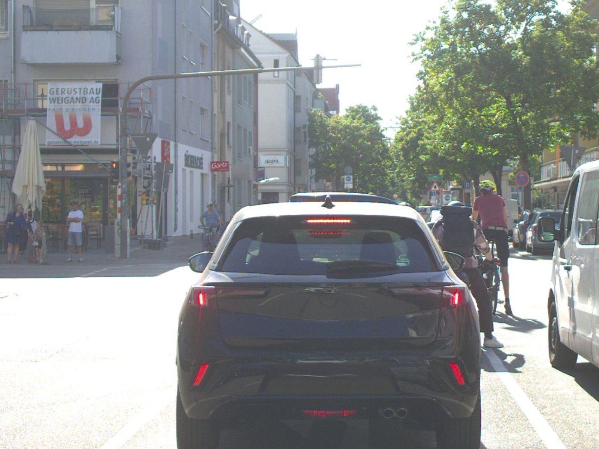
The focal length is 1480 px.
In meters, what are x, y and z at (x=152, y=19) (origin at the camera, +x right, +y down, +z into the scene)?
(-5.06, -7.01, 50.91)

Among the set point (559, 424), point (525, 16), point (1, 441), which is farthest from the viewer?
point (525, 16)

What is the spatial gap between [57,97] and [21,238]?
8.33 meters

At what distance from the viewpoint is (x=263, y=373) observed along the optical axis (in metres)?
8.25

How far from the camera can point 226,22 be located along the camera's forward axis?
66.9 meters

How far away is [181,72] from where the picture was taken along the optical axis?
54078 millimetres

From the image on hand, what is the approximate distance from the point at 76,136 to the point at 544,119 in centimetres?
2056

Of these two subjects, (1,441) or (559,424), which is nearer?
(1,441)

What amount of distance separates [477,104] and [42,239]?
24.1 metres

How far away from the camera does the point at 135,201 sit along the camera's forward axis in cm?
4810

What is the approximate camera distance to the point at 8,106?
5149 centimetres

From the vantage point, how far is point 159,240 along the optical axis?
50976 mm

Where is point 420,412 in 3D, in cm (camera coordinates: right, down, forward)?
(68, 104, 822)

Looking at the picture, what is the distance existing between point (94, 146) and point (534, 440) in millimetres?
41211

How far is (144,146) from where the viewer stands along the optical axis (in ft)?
167

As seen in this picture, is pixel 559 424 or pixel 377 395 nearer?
pixel 377 395

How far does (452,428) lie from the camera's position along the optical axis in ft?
27.3

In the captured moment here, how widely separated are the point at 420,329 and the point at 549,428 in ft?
8.01

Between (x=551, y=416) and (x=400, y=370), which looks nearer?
(x=400, y=370)

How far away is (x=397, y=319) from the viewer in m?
8.16

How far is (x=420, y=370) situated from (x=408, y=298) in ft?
1.31

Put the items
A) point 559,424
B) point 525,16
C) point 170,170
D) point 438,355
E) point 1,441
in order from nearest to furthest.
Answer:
point 438,355, point 1,441, point 559,424, point 170,170, point 525,16

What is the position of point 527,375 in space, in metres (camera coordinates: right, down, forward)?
(2.07, 1.36, 13.37)
